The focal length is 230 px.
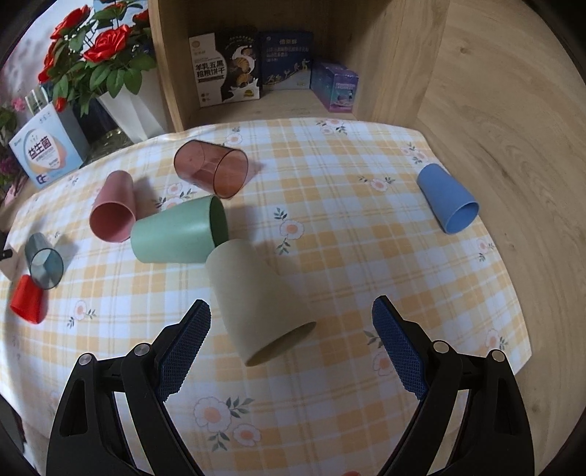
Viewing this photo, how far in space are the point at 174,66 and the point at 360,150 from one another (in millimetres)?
398

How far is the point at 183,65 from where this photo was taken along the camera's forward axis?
1.094ft

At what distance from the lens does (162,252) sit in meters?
0.213

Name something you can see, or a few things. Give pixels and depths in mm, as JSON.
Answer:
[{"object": "beige cup", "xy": [253, 300], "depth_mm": 168}, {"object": "shelf", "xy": [278, 106], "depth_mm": 519}]

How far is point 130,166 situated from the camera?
0.348 meters

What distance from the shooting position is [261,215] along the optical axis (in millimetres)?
293

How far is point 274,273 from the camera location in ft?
0.640

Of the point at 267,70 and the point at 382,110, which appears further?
the point at 267,70

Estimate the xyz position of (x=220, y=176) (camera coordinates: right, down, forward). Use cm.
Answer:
(-9.0, -8.8, 28.0)

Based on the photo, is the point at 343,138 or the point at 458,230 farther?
the point at 343,138

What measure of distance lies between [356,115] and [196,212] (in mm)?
497

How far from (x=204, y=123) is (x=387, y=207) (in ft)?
1.499

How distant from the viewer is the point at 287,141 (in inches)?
15.23

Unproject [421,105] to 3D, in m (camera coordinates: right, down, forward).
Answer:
(0.318, -0.332, 0.402)

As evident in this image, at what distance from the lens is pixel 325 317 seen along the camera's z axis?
226mm

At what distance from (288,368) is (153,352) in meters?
0.160

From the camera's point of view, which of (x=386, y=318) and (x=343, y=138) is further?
(x=343, y=138)

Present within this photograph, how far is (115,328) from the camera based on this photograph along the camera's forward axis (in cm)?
19.9
